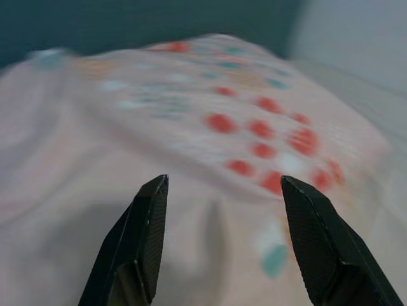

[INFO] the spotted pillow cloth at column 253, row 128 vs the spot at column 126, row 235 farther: the spotted pillow cloth at column 253, row 128
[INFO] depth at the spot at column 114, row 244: 7 cm
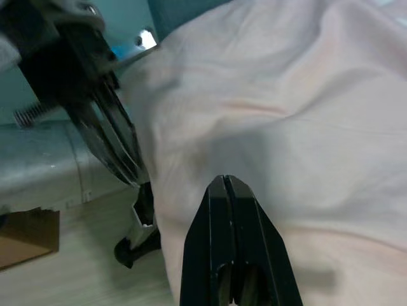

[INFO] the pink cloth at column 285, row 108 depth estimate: 19 cm
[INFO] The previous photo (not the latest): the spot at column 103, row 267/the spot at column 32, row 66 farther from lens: the spot at column 32, row 66
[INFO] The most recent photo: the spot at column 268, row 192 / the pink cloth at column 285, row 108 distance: 7 cm
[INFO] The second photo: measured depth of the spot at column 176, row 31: 28 cm
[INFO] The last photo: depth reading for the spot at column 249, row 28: 25 cm
